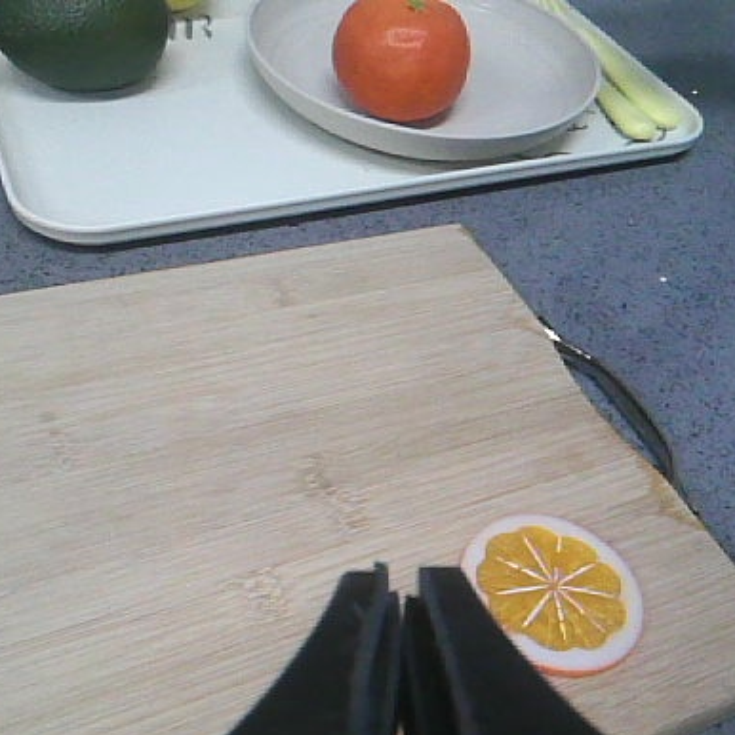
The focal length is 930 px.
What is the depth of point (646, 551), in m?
0.31
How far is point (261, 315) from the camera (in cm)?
36.9
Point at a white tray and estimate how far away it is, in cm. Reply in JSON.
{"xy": [195, 151], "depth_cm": 46.2}
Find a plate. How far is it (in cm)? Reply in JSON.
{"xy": [534, 75], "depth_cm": 56.8}
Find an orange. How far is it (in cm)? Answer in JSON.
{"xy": [402, 52], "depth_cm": 46.0}
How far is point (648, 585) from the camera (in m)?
0.30
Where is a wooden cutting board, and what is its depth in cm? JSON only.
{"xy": [84, 505], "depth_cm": 29.7}
